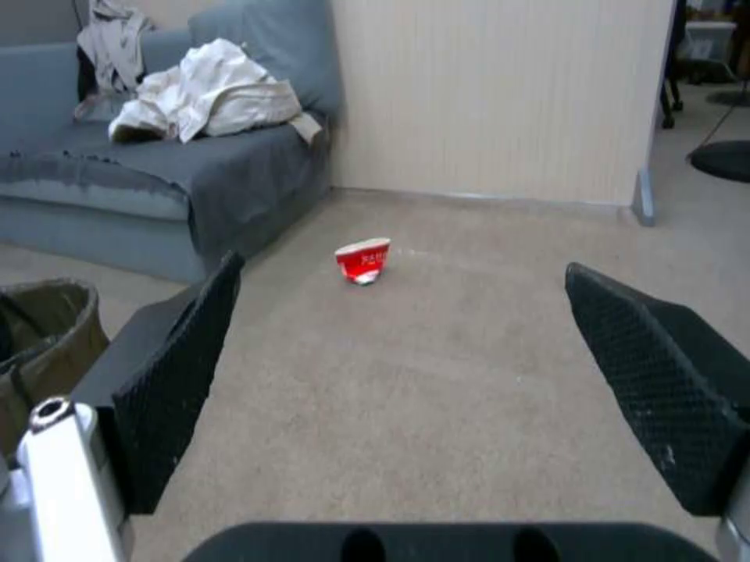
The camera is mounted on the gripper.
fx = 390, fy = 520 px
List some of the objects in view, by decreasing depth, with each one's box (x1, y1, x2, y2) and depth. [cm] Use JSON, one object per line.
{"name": "blue cushion", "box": [0, 43, 78, 155], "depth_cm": 167.8}
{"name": "blue cushion", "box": [141, 29, 192, 73], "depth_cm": 165.8}
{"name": "black round base", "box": [690, 140, 750, 183], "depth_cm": 151.5}
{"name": "blue cushion", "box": [189, 0, 342, 118], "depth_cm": 143.1}
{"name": "beige partition panel", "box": [331, 0, 672, 204], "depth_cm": 131.5}
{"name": "white crumpled cloth", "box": [109, 38, 322, 144], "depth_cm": 126.0}
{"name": "blue cushion", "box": [0, 123, 190, 222], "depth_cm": 117.3}
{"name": "dark gray blanket", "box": [0, 123, 327, 254], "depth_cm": 110.2}
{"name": "red paper cup", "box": [335, 238, 391, 286], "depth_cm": 108.5}
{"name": "blue sofa", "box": [0, 0, 341, 283], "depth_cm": 105.0}
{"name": "brown fabric basket", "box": [0, 279, 109, 456], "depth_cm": 65.7}

